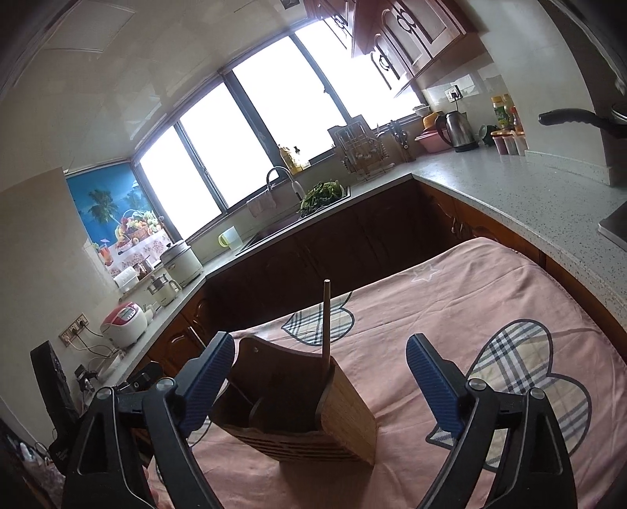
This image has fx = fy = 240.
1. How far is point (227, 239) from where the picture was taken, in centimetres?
About 172.7 centimetres
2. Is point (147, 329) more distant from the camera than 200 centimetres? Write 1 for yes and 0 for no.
0
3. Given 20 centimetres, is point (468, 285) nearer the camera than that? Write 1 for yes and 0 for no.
0
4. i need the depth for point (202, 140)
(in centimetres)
About 182.4 centimetres
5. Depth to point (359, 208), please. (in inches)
About 48.0 inches
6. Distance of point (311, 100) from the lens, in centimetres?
About 160.8 centimetres
